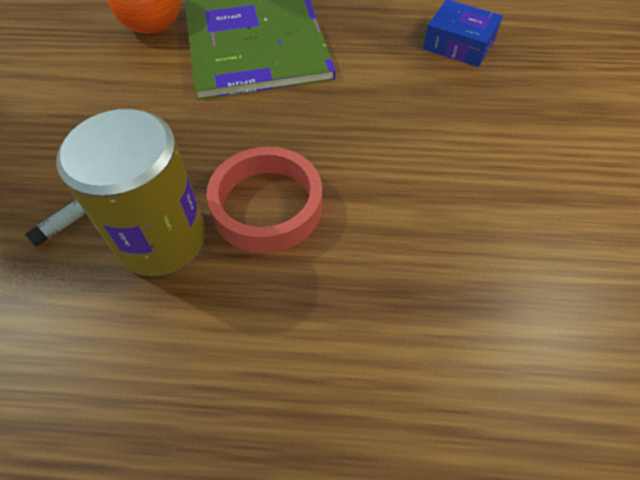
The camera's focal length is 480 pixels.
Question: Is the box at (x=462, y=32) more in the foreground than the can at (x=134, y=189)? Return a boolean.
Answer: False

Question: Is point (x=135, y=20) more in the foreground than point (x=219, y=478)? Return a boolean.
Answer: False

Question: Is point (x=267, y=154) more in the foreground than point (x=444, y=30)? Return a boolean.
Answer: True

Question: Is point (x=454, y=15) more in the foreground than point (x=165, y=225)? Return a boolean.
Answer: False

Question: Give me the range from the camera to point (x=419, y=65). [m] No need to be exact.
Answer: 0.52

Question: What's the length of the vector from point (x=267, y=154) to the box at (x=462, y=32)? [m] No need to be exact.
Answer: 0.25

